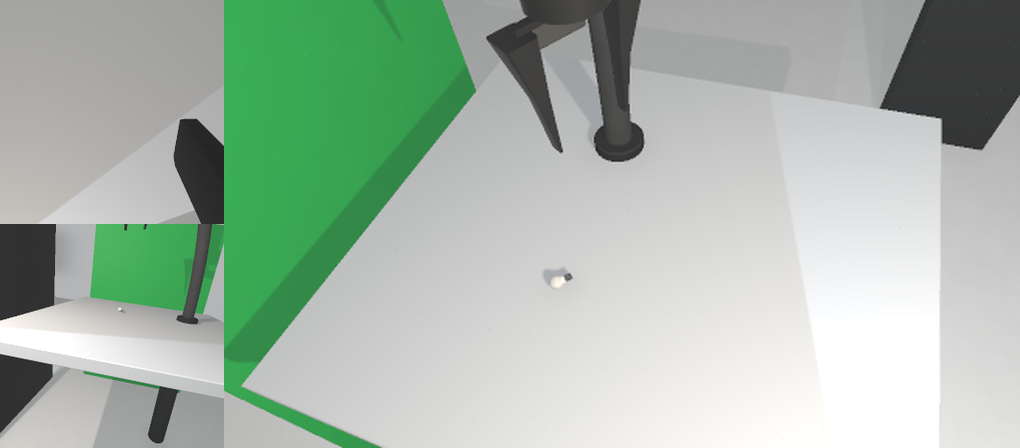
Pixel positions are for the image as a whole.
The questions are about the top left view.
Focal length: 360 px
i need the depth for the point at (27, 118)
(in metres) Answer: 0.450
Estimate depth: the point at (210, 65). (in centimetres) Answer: 44.6
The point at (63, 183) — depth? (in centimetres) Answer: 51.6
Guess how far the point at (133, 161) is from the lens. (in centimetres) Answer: 51.0
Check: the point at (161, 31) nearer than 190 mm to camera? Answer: nope
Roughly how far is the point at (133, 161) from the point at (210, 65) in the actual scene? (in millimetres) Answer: 163
